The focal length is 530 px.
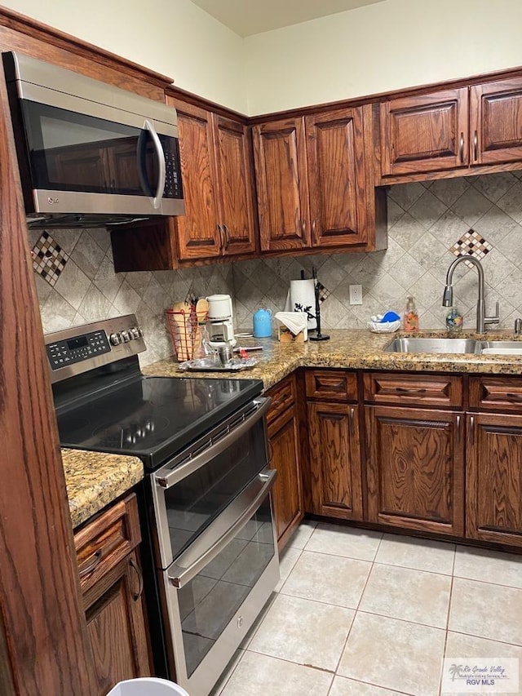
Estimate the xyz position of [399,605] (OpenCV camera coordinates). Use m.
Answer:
(0.54, 1.00, 2.05)

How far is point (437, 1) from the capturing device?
2.45 metres

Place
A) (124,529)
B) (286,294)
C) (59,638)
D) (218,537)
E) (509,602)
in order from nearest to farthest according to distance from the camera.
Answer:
(59,638), (124,529), (218,537), (509,602), (286,294)

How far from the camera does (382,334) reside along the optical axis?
278 centimetres

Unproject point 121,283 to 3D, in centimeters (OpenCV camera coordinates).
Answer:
(-60, -28, 227)

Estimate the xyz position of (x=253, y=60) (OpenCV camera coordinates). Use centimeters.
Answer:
(-4, -156, 288)

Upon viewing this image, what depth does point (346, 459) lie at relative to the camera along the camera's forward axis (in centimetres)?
247

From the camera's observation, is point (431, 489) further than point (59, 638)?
Yes

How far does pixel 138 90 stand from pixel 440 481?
6.52 ft

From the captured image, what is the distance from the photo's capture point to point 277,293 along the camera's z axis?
3139 millimetres

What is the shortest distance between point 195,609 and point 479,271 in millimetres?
1980

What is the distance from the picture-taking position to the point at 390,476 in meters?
2.41

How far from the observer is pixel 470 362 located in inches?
84.0

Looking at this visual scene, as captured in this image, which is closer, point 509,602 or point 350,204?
point 509,602

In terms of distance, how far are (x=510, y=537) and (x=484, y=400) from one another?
1.99ft

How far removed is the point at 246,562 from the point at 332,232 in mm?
1612

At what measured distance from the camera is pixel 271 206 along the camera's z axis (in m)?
2.76

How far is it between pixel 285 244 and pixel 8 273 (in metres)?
2.20

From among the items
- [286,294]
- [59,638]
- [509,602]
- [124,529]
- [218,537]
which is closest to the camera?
[59,638]

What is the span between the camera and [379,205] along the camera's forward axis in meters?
2.66

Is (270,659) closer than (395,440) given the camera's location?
Yes

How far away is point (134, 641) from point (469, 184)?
2435 millimetres

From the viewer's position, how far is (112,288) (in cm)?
222
